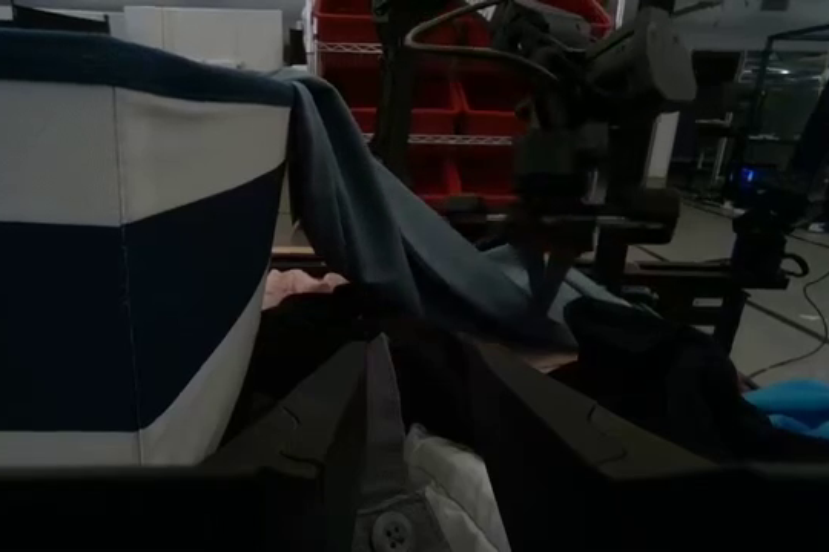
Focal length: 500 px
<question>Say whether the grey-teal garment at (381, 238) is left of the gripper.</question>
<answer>yes</answer>
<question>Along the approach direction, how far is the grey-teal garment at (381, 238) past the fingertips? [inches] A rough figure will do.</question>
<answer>7</answer>
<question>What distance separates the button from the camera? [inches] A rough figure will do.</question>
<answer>7</answer>
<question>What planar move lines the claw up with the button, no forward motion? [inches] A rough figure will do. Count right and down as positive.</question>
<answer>[0, 4]</answer>
